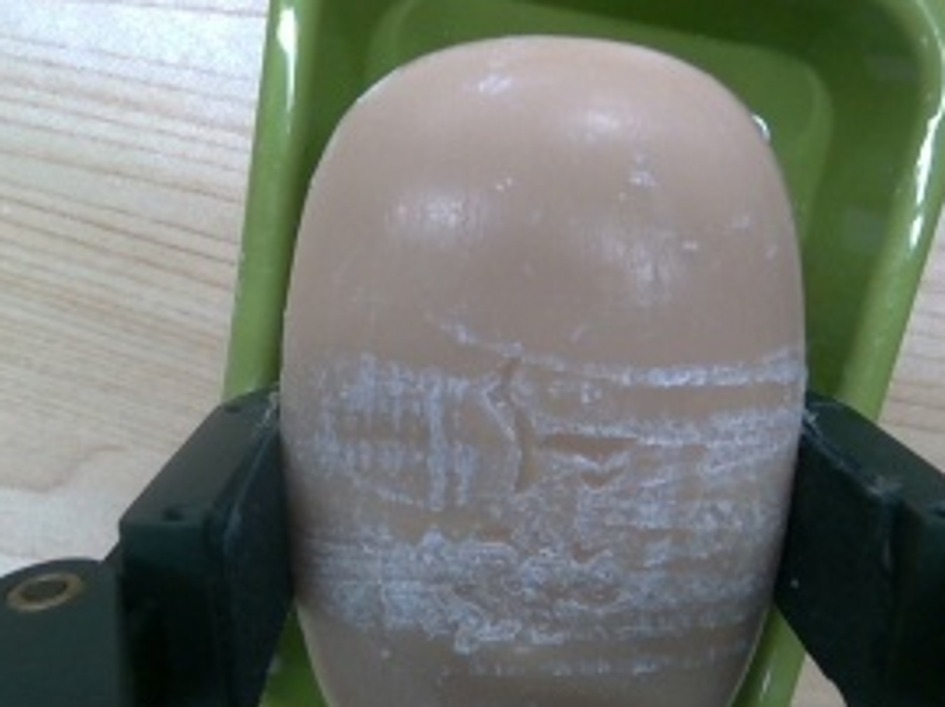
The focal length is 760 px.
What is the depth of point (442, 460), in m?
0.072
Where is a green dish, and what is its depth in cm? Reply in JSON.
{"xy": [845, 68], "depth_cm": 11.5}
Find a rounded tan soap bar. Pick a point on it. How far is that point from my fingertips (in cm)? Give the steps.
Where the fingertips would meet: at (541, 460), depth ≈ 11.2 cm
Rounded tan soap bar: at (540, 348), depth ≈ 6.9 cm
Ahead = object depth - fingertip depth = 6.9 - 11.2 = -4.3 cm
Right of the fingertips ≈ -0.3 cm
Down from the fingertips ≈ -1.3 cm
Straight-line distance = √(ahead² + right² + down²) = √((-4.3)² + (-0.3)² + (-1.3)²) = 4.5 cm
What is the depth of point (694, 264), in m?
0.071
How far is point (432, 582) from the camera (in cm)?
7.5
